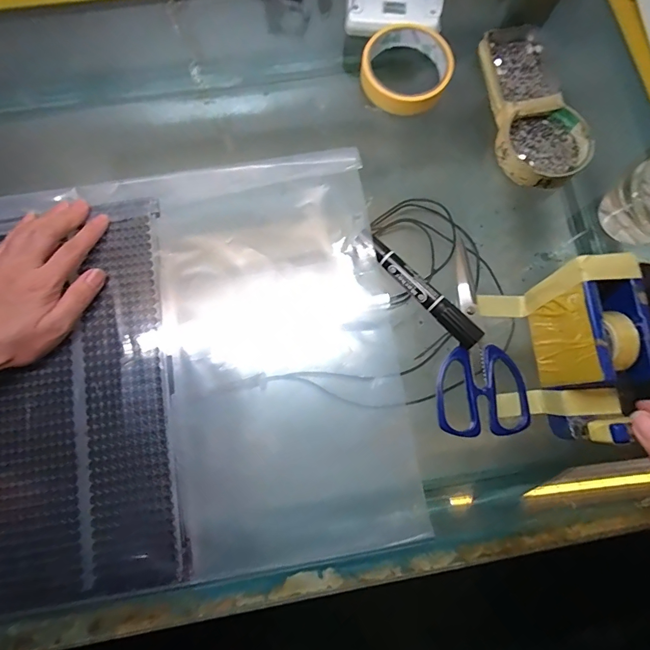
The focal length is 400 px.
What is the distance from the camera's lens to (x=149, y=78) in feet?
1.934

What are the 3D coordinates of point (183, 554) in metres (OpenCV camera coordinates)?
(-0.115, 0.186, 0.326)

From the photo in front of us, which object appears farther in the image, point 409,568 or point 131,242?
point 131,242

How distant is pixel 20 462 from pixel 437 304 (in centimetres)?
38.1

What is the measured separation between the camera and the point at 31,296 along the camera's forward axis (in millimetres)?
336

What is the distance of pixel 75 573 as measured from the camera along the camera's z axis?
0.324m

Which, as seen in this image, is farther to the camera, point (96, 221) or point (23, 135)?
point (23, 135)

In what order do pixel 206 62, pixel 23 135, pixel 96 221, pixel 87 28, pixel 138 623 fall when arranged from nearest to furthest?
pixel 138 623
pixel 96 221
pixel 87 28
pixel 206 62
pixel 23 135

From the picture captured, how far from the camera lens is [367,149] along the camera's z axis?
70.8 cm

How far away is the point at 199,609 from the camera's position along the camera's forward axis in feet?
1.074

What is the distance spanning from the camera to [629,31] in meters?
0.442

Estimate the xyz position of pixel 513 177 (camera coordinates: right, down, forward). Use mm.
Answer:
(185, -145, 398)

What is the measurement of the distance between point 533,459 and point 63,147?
2.771ft

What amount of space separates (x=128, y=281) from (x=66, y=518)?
206mm

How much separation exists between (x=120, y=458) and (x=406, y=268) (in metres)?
0.296

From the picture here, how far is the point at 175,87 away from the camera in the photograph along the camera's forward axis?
609 millimetres

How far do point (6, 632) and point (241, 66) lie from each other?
2.321 feet

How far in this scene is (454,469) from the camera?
498mm

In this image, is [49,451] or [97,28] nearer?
[49,451]

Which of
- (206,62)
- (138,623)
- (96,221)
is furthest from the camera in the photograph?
(206,62)

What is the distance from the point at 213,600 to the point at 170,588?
36mm

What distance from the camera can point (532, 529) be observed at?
1.119 feet

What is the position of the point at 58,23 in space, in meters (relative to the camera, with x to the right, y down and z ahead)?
(-0.311, -0.352, 0.472)
